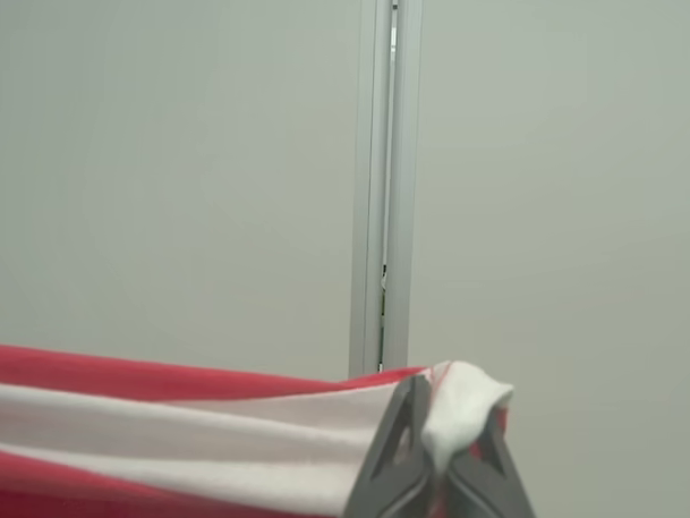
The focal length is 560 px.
The spot at pixel column 131, row 210 — depth? approx. 79.1 centimetres
Along the viewing direction, how far away is the spot at pixel column 5, row 304? approx. 82.2 centimetres
What's the range from the camera to the spot at pixel column 30, row 92? approx. 85.9 centimetres
